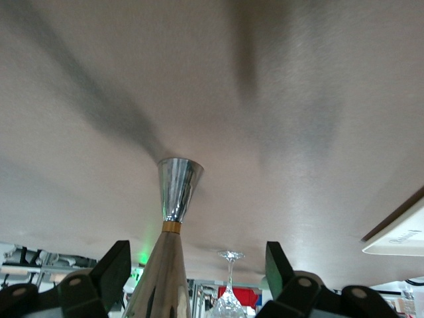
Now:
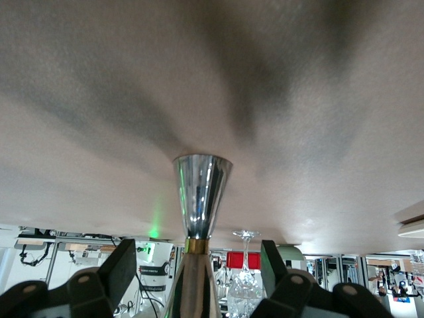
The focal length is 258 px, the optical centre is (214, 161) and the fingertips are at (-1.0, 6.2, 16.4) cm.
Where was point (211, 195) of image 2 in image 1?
[185, 189]
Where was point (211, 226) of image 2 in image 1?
[183, 212]
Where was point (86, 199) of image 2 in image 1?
[83, 206]
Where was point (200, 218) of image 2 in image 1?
[175, 204]
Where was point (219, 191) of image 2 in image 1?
[191, 187]
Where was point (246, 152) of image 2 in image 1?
[217, 155]
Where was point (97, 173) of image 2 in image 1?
[96, 176]
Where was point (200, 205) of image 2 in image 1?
[176, 194]
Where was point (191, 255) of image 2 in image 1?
[166, 235]
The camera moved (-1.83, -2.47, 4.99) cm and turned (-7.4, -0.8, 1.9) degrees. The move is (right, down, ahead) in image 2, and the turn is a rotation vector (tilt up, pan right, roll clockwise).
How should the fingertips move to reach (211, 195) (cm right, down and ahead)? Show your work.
Same point in image 1: (185, 189)
Lens distortion: small
Without the rotation = (185, 189) rotated by (7.4, 0.8, -1.9) degrees = (189, 156)
Parallax in y = 156 - 195 = -39 px
Pixels from centre = 156 - 161 = -5 px
Depth = (focal length × move down - pixels from centre × move ahead) / parallax = (258 × (-2.47) - (-5) × 4.99) / (-39) = (-637.26 - (-24.95)) / (-39) = -612.31 / (-39) = 15.7 cm
Right of the camera = (x - centre x) × depth / focal length = (211 - 214) × 15.7 / 258 = -0.2 cm
Down from the camera = (y - centre y) × depth / focal length = (195 - 161) × 15.7 / 258 = 2.1 cm
From the fingertips = (right, down, depth) - fingertips = (-0.2, 2.1, 15.7) - (-1.0, 6.2, 16.4) = (0.8, -4.1, -0.7) cm
Between the fingers? no
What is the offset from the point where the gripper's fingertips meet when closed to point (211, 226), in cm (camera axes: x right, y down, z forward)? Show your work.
Same point in image 1: (183, 212)
Lens distortion: small
Without the rotation = (183, 212) rotated by (7.4, 0.8, -1.9) degrees = (188, 179)
Parallax in y = 179 - 226 = -47 px
Pixels from centre = 179 - 161 = 18 px
Depth = (focal length × move down - pixels from centre × move ahead) / parallax = (258 × (-2.47) - 18 × 4.99) / (-47) = (-637.26 - 89.82) / (-47) = -727.08 / (-47) = 15.5 cm
Right of the camera = (x - centre x) × depth / focal length = (211 - 214) × 15.5 / 258 = -0.2 cm
Down from the camera = (y - centre y) × depth / focal length = (226 - 161) × 15.5 / 258 = 3.9 cm
From the fingertips = (right, down, depth) - fingertips = (-0.2, 3.9, 15.5) - (-1.0, 6.2, 16.4) = (0.8, -2.3, -0.9) cm
Between the fingers? no
